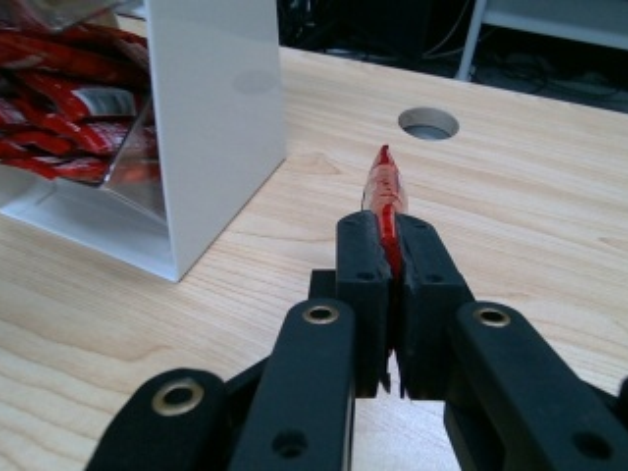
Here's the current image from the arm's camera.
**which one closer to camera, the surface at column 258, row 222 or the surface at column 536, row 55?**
Between the surface at column 258, row 222 and the surface at column 536, row 55, the one that comes first in depth is the surface at column 258, row 222.

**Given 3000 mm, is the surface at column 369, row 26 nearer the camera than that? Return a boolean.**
true

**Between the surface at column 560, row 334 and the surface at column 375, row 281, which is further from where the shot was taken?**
Comparing the surface at column 560, row 334 and the surface at column 375, row 281, the more distant object is the surface at column 560, row 334.

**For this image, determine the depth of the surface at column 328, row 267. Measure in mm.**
By my estimate, the surface at column 328, row 267 is 241 mm from the camera.

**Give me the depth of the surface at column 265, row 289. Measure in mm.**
In this image, the depth of the surface at column 265, row 289 is roughly 232 mm.

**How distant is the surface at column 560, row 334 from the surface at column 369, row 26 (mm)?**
The surface at column 369, row 26 and the surface at column 560, row 334 sit about 1541 mm from each other.

